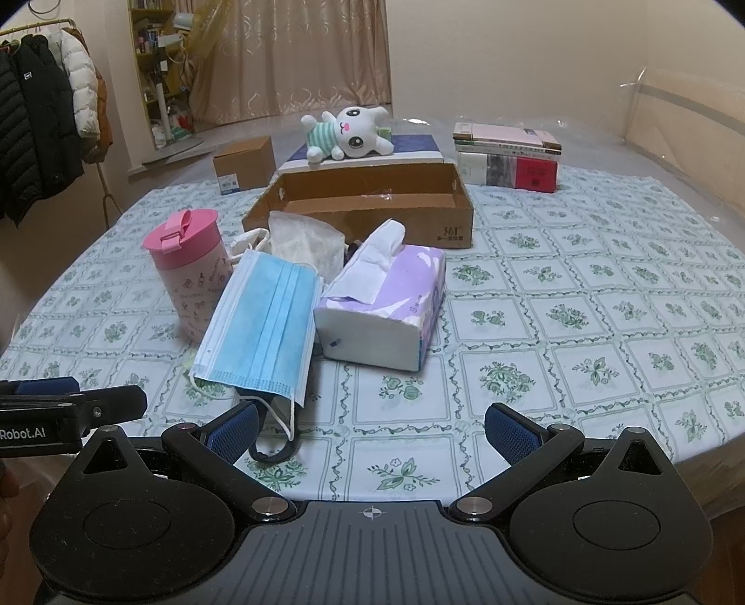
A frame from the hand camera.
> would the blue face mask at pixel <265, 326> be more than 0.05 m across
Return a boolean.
true
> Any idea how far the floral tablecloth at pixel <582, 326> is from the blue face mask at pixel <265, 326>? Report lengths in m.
0.339 m
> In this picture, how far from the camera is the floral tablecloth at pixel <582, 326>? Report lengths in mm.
349 mm
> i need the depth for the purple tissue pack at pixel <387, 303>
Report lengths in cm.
29.5 cm
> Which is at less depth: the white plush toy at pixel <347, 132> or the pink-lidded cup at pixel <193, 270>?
the pink-lidded cup
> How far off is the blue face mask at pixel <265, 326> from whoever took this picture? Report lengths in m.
0.295 m
